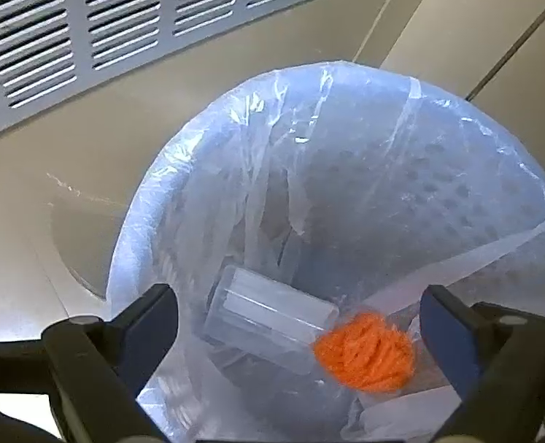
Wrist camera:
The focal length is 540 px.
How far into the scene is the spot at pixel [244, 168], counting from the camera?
10.9 inches.

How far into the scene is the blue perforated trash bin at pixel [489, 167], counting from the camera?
11.2 inches.

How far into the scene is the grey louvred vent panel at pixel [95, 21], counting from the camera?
6.9 inches.

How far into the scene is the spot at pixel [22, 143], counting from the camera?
8.5 inches.

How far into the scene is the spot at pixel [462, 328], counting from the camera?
4.4 inches.

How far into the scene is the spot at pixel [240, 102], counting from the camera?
9.7 inches.

